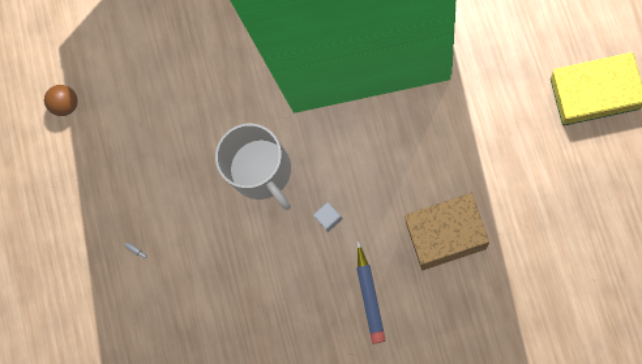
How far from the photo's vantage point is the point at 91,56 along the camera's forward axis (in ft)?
4.018

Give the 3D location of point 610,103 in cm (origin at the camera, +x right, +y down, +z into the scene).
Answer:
(37.3, -10.1, 107.9)

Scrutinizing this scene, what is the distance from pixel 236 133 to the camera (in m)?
1.111

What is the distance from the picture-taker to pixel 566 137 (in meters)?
1.114

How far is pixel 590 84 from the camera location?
108.8 cm

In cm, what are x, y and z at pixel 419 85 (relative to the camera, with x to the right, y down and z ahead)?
(13.3, -13.1, 115.0)

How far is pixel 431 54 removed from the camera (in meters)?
1.042

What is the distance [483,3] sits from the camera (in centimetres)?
116.8

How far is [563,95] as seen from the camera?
1.090 m

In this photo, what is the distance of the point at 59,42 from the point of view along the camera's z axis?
123.5 centimetres

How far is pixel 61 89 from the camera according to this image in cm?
117.8

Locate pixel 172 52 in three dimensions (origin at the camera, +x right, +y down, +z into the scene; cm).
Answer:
(-20.4, -17.9, 121.1)
